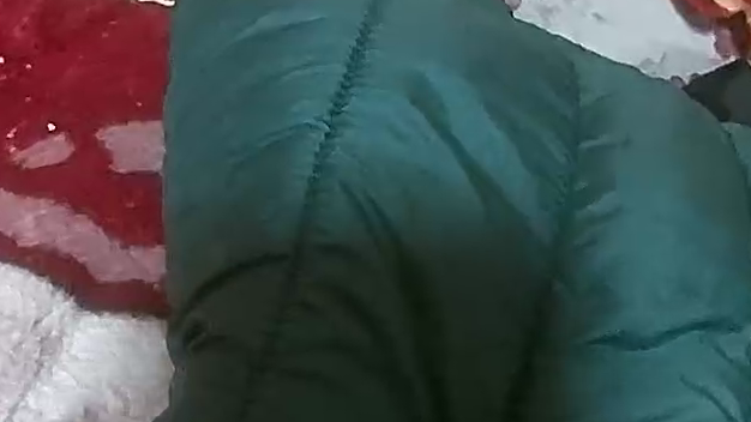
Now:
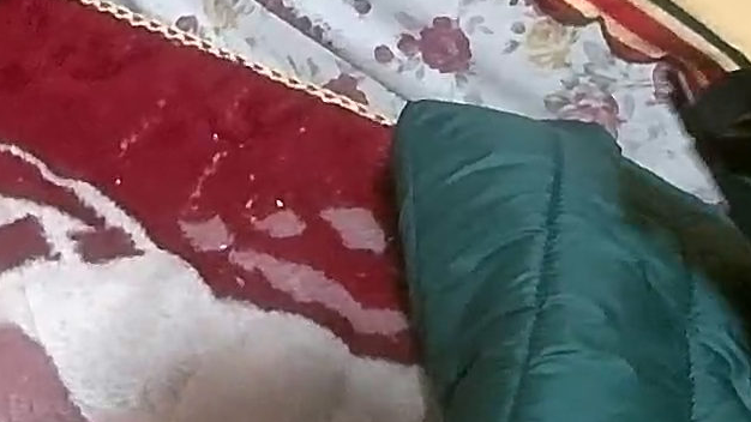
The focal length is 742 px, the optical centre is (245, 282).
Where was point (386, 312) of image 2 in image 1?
[155, 250]
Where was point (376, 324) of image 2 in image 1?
[136, 267]
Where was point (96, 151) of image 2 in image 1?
out of view
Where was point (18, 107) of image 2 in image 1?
out of view
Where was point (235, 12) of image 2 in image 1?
out of view
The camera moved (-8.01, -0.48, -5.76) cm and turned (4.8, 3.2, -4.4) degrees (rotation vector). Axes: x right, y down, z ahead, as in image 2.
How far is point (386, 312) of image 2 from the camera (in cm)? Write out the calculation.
Same point in image 1: (155, 250)
Lens distortion: small
With the camera's turn undone = (155, 250) rotated by (-4.8, -3.2, 4.4) degrees = (113, 304)
Disparity in x = 113 - 386 = -273 px
Pixels from centre = 113 - 245 = -132 px
Depth = (focal length · move right - pixels from centre · move ahead) / disparity = (742 · (-8.01) - (-132) · (-5.76)) / (-273) = (-5943.42 - 760.32) / (-273) = -6703.74 / (-273) = 24.6 cm
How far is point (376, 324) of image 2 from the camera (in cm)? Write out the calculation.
Same point in image 1: (136, 267)
Lens distortion: small
With the camera's turn undone = (136, 267) rotated by (-4.8, -3.2, 4.4) degrees = (92, 319)
Disparity in x = 92 - 376 = -284 px
Pixels from centre = 92 - 245 = -153 px
Depth = (focal length · move right - pixels from centre · move ahead) / disparity = (742 · (-8.01) - (-153) · (-5.76)) / (-284) = (-5943.42 - 881.28) / (-284) = -6824.7 / (-284) = 24.0 cm
